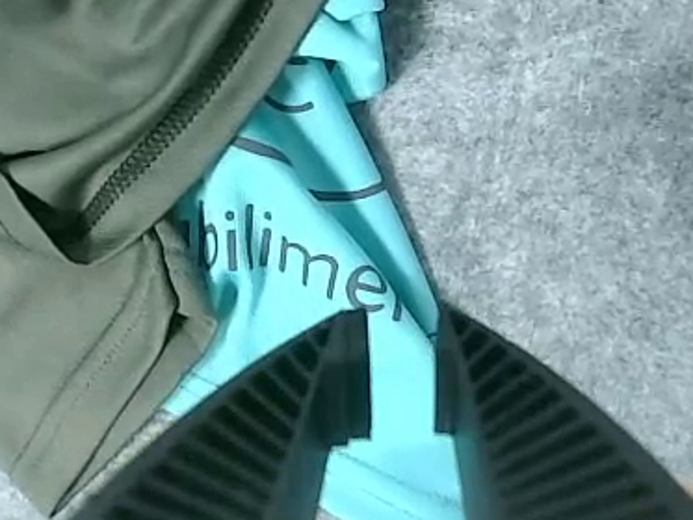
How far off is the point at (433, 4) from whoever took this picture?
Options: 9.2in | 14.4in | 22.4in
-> 9.2in
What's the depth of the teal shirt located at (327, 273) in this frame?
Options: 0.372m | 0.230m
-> 0.230m
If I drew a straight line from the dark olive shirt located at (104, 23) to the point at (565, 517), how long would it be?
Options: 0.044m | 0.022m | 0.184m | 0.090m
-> 0.184m
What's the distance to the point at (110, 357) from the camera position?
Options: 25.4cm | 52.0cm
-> 25.4cm
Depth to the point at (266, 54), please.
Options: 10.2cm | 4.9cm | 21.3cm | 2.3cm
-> 21.3cm
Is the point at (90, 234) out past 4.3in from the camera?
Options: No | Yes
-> Yes
